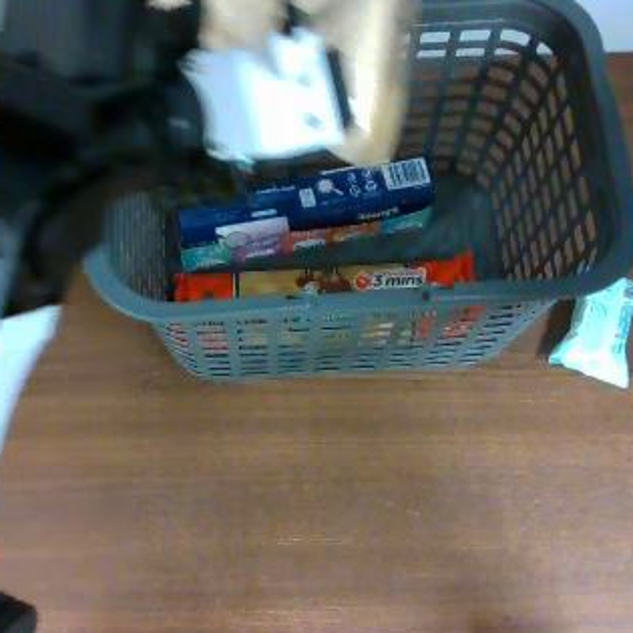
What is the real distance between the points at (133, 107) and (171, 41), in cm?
6.8
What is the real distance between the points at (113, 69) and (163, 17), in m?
0.103
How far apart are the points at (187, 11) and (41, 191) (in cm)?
17.2
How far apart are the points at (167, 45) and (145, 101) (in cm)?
5.8
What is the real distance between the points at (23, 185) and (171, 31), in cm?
17.6
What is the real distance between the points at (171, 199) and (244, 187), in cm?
4.7
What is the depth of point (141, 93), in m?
0.438
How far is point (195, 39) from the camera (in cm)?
46.9
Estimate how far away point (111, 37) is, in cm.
37.7
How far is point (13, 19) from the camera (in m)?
0.363
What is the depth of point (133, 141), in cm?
42.3
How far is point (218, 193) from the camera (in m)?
0.499
